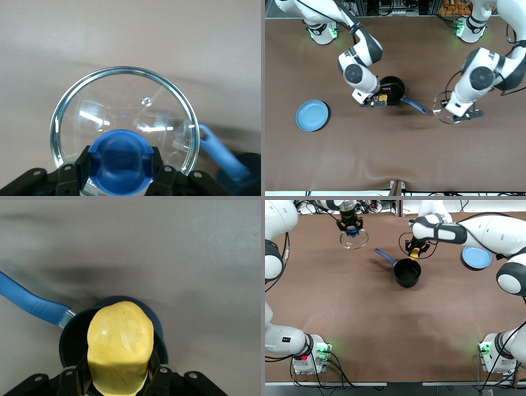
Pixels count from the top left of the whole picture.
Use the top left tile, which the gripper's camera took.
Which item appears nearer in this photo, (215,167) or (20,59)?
(20,59)

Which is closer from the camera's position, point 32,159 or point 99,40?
point 99,40

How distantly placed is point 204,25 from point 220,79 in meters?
0.122

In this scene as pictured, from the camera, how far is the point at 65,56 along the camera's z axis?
361 millimetres

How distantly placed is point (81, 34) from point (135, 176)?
319 millimetres

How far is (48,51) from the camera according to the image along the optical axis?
0.361m

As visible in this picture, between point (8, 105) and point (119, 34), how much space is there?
13.09 inches

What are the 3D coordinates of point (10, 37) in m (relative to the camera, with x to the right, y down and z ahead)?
(-0.277, -0.143, 0.360)

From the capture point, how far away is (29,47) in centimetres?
36.2

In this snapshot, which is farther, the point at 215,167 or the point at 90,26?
the point at 215,167

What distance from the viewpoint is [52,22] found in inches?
13.64

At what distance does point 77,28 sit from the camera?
34.5cm

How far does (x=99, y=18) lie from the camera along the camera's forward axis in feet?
1.109

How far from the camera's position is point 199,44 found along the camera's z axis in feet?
1.103

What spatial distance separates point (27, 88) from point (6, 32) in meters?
0.130

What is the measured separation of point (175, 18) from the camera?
328 millimetres

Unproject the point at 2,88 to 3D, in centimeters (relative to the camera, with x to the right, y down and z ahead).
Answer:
(-32.1, -2.9, 38.9)

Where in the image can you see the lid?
(126,110)
